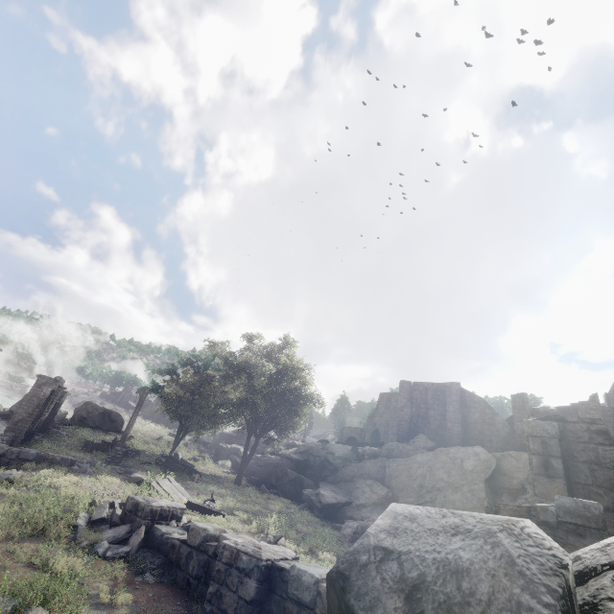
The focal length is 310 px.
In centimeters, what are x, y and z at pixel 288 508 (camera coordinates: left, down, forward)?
(132, 1425, 2166)

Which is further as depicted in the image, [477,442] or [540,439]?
[477,442]

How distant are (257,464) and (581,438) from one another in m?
30.7

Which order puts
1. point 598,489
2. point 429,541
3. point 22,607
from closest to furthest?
point 429,541 < point 22,607 < point 598,489

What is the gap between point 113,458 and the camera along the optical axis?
62.1ft

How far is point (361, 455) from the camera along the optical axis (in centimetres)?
2952

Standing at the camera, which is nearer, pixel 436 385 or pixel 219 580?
pixel 219 580

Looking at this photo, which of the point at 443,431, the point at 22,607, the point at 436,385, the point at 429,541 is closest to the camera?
the point at 429,541

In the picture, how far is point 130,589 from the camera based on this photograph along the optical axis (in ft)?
21.8

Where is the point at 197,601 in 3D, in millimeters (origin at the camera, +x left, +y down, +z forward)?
(2449, 6555, 6844)

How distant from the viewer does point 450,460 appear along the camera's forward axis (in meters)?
23.7

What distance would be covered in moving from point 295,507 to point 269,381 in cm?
955

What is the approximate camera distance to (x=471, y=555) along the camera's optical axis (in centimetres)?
108

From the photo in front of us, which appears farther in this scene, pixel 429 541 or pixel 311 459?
pixel 311 459

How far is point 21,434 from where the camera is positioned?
18.2 metres

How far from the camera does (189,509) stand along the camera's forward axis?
13797 millimetres

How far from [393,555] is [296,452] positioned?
121 feet

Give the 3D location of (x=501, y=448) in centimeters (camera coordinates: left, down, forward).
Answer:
(-1665, 1213, 2631)

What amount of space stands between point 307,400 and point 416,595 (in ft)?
93.8

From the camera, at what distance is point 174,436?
57.2m

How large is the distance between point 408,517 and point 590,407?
1294 inches

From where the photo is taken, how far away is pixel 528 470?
20703 millimetres

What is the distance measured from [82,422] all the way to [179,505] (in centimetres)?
3447
